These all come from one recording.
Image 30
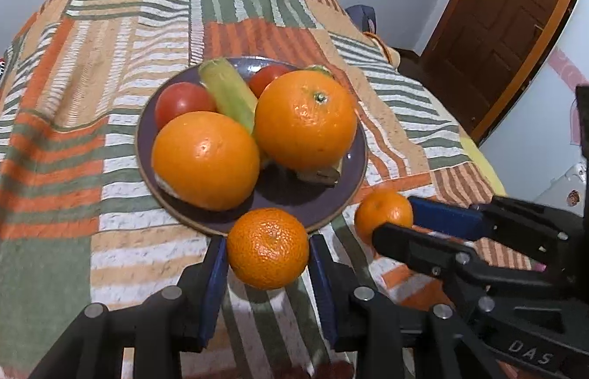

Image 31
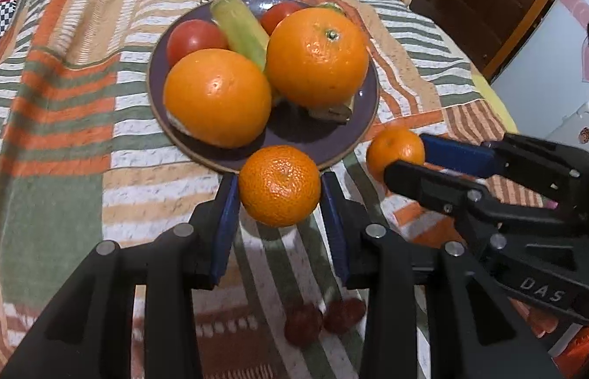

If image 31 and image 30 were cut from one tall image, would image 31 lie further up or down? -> down
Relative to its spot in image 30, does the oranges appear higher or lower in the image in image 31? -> higher
